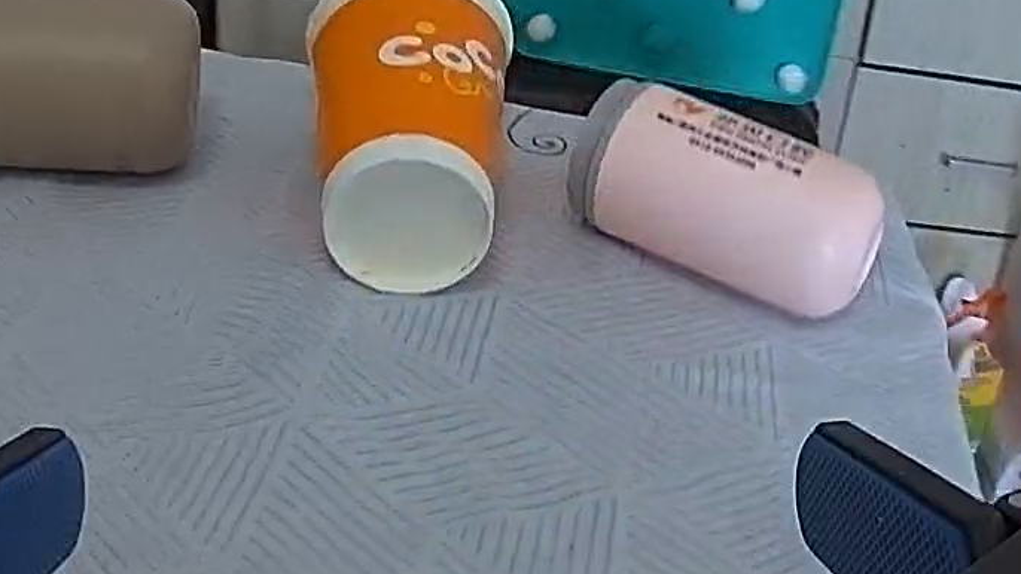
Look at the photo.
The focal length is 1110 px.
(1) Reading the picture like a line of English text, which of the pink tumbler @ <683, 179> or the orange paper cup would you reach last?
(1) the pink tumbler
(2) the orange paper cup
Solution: (1) the pink tumbler
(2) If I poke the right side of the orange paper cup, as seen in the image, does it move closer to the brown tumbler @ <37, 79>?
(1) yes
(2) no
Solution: (1) yes
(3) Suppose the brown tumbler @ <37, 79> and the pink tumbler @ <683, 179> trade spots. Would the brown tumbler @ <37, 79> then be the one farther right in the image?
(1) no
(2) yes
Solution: (2) yes
